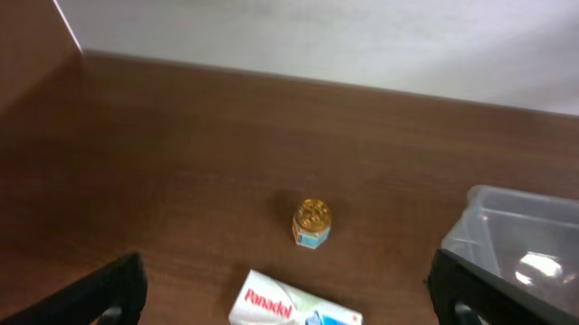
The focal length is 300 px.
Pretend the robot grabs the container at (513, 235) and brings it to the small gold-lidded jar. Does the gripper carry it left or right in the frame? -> left
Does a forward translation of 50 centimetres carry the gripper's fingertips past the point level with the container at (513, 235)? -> Yep.
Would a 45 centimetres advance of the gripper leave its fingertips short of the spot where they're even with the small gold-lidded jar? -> Nope.
